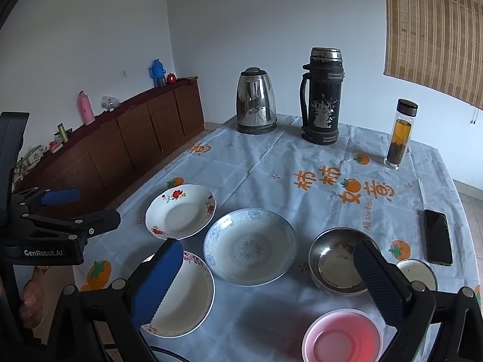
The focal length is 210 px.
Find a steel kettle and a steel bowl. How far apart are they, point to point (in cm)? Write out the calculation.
Steel kettle: at (255, 103), depth ~ 72.7 cm
Steel bowl: at (333, 272), depth ~ 31.7 cm
Offset across the image ~ 47.0 cm
Depth offset = 72.7 - 31.7 = 41.0 cm
Distance = sqrt(offset across the image**2 + depth offset**2) = sqrt(47.0**2 + 41.0**2) = 62.4 cm
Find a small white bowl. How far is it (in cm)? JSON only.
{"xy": [182, 211], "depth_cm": 47.5}
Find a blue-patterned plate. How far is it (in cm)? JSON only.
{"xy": [251, 246], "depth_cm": 39.4}
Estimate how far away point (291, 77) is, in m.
1.866
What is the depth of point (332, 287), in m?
0.288
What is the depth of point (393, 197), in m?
0.479
